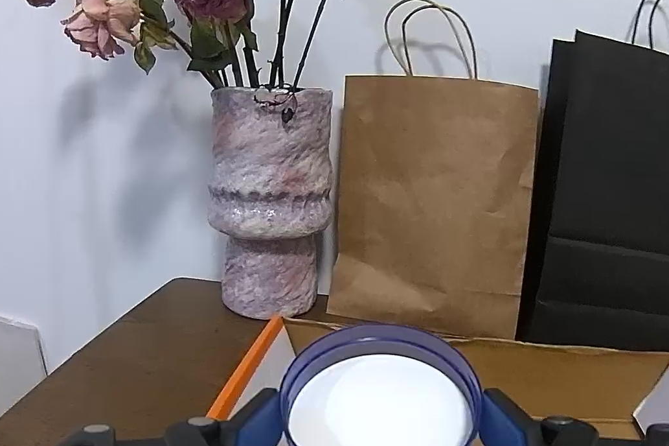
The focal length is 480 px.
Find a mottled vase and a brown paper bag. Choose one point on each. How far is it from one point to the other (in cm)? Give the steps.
Mottled vase: pixel (273, 170), depth ≈ 43.5 cm
Brown paper bag: pixel (435, 156), depth ≈ 47.5 cm
Gap across the image ≈ 15.6 cm
Depth gap = 47.5 − 43.5 = 4.0 cm
Total distance = √(gap across the image² + depth gap²) = √(15.6² + 4.0²) = 16.1 cm
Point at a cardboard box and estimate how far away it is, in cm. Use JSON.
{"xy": [604, 387], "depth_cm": 35.8}
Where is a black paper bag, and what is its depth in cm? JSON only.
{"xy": [654, 168], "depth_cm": 40.2}
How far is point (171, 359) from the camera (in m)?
0.41
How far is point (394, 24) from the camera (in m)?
0.48
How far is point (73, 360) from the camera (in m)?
0.38
